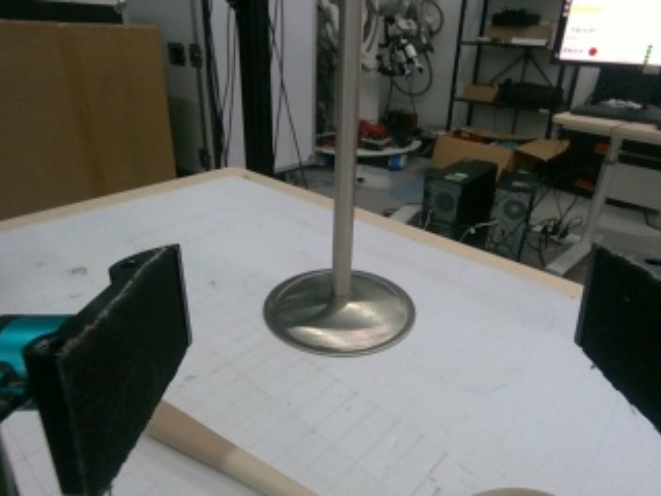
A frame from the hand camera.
(1) which one is more distant the point at [381, 178] or the point at [120, 199]
Solution: point at [381, 178]
(2) which one is more distant the point at [544, 108] or the point at [102, 98]
Solution: point at [544, 108]
(3) which one is more distant the point at [465, 195] or the point at [554, 215]
Solution: point at [554, 215]
(4) Using depth, how far is the point at [465, 195] from the point at [381, 178] (m)? Digits only.
Solution: 1.11
